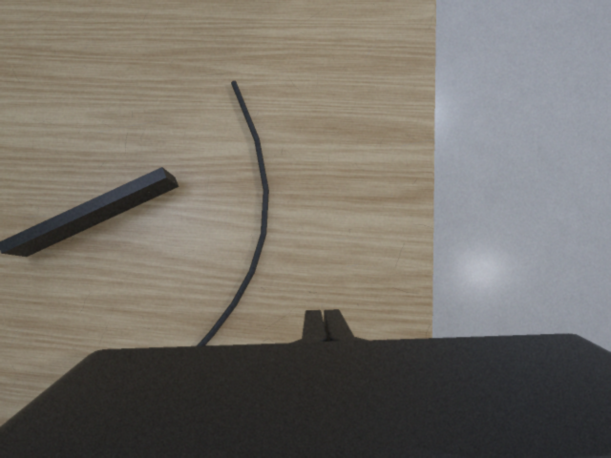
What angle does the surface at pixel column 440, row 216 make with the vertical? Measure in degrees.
Roughly 90 deg.
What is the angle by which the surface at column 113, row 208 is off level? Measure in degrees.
Roughly 89 deg.
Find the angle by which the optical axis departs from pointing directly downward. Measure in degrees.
Roughly 13 deg.
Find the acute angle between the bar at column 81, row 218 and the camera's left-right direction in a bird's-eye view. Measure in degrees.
Roughly 25 deg.
